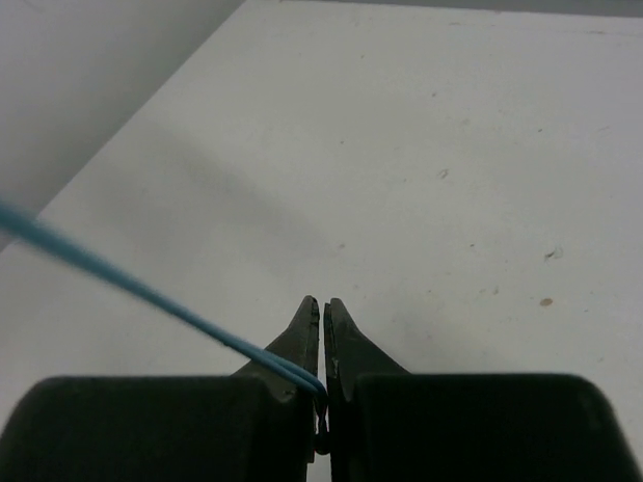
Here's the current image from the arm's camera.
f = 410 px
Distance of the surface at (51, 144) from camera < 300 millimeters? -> No
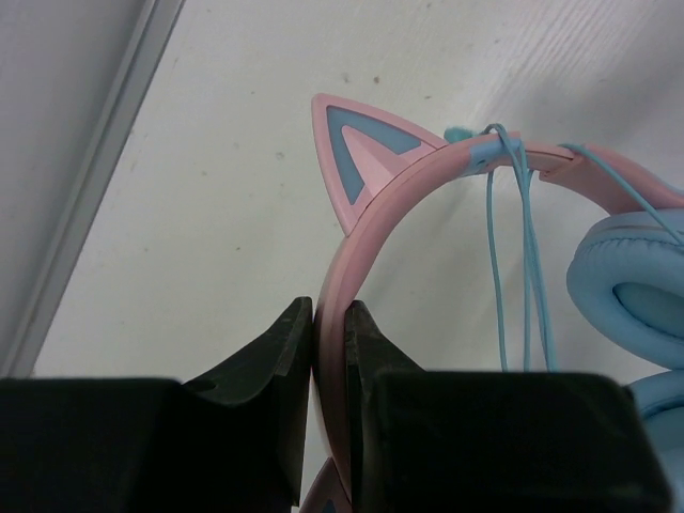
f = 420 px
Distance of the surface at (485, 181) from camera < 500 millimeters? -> Yes
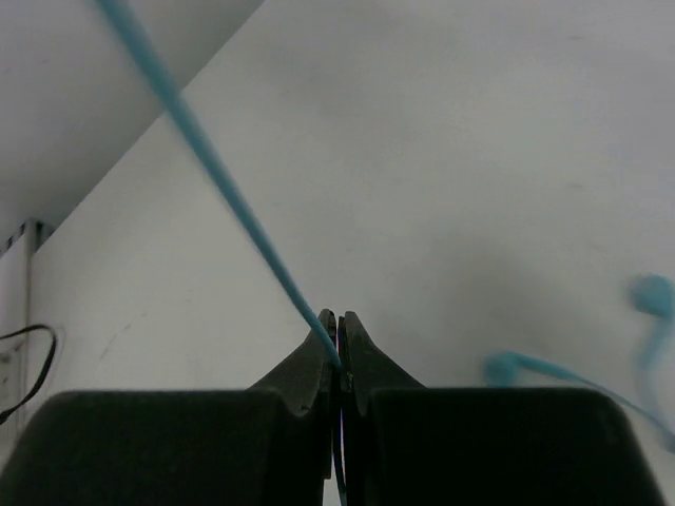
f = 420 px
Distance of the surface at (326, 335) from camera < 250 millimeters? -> Yes
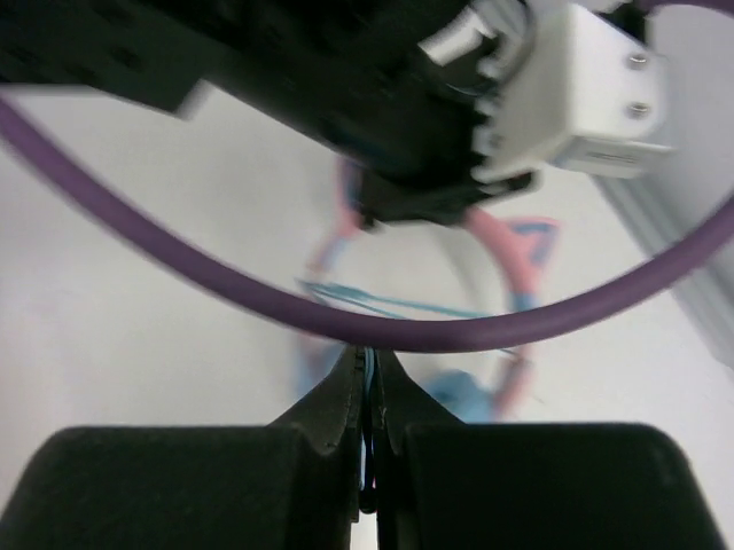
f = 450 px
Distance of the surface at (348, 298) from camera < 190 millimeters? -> No
